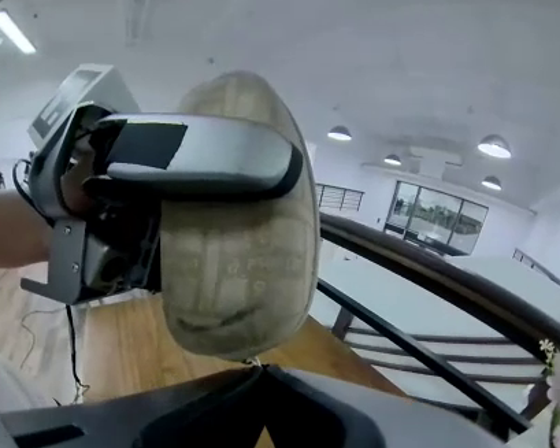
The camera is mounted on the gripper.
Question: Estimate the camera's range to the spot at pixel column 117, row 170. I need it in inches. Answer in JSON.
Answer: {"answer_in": 4}

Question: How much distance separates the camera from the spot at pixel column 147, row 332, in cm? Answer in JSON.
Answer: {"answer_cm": 40}

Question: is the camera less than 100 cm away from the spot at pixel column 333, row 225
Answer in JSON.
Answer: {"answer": true}

